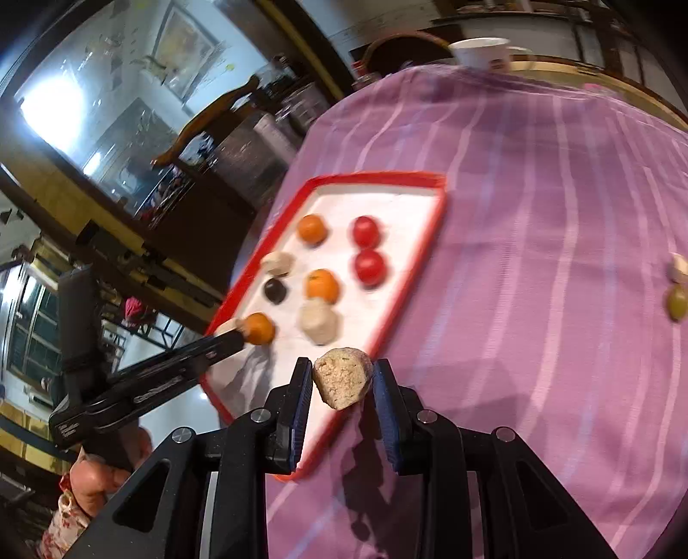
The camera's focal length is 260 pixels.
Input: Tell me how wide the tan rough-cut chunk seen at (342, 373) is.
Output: Maybe 0.027 metres.
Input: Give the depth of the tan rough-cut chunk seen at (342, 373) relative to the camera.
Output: Maybe 0.113 metres.
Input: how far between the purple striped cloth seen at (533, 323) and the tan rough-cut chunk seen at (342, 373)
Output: Estimated: 0.139 metres.
